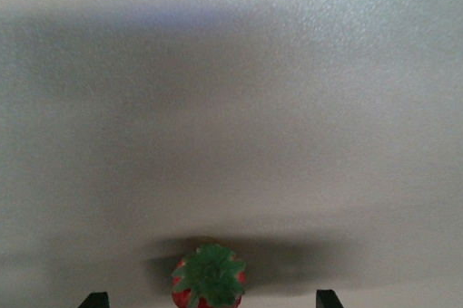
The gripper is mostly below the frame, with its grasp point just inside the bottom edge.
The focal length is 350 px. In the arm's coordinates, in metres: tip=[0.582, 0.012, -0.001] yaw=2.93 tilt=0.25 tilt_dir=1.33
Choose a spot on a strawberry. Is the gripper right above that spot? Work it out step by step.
Strawberry: pixel (209, 276)
Spot straight below the gripper: (213, 296)
Gap right in the image ≈ 0.000 m
Gap up in the image ≈ 0.023 m
Image right, in the arm's axes = (cos(yaw), sin(yaw)) = (cos(2.93), sin(2.93)) = (-0.978, 0.210)
Image up, in the arm's axes = (-sin(yaw), cos(yaw)) = (-0.210, -0.978)
Move = gap right × image right + gap up × image up = 0.000 × (-0.978, 0.210) + 0.023 × (-0.210, -0.978) = (-0.005, -0.022) m
New position = tip + move = (0.582, 0.012) + (-0.005, -0.022) = (0.577, -0.010) m
Distance to move = √((-0.005)² + (-0.022)²) = 0.023 m
Lined up (within 0.02 m)? 0.023 ≥ 0.02, so no
